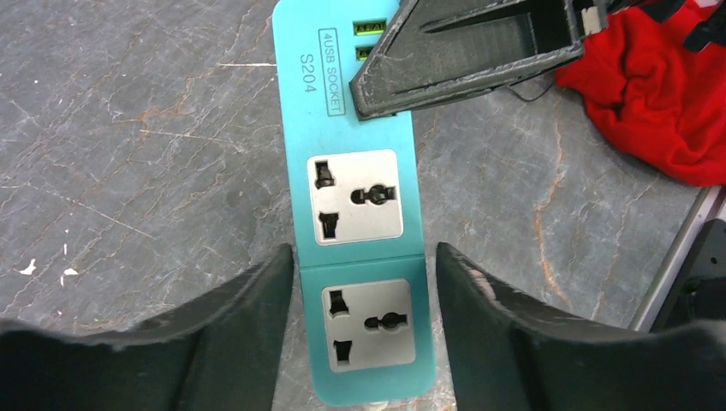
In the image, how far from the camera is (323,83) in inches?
5.14

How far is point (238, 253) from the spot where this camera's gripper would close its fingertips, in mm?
155

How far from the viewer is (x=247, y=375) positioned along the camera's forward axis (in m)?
0.091

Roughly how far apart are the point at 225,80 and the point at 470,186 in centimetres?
23.5

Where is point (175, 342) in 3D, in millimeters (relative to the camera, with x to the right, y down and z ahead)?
(-31, 22, 58)

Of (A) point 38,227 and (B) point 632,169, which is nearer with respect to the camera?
(A) point 38,227

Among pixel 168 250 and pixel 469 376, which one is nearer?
pixel 469 376

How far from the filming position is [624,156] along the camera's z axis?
372mm

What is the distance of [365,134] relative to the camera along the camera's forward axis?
13.1cm

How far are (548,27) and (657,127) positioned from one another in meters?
0.292

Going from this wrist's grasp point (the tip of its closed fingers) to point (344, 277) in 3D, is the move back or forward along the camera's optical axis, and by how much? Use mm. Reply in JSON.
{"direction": "back", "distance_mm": 20}

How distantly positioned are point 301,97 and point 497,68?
0.070 metres

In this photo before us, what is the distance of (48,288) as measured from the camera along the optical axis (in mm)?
242

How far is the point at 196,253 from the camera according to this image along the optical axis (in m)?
0.267

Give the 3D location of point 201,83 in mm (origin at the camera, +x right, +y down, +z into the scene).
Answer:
(-145, -107, 320)

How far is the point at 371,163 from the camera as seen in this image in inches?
5.16

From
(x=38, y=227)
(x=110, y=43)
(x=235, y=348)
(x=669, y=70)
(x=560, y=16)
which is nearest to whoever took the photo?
(x=235, y=348)

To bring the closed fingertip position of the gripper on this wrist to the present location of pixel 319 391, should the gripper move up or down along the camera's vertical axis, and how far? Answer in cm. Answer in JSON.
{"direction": "down", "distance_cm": 4.6}

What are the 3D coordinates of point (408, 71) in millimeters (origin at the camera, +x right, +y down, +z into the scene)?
(14, -47, 130)

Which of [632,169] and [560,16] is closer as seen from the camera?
[560,16]

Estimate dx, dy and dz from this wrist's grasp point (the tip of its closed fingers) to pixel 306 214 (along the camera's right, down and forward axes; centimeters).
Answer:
(-2.0, -1.6, -2.1)

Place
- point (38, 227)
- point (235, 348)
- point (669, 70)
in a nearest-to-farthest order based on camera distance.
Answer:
1. point (235, 348)
2. point (38, 227)
3. point (669, 70)

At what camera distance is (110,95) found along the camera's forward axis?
30.1 centimetres

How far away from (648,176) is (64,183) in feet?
1.683

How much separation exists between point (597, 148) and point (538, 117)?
0.217 ft

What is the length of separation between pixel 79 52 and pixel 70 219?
152mm

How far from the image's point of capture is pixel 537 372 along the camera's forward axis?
62mm
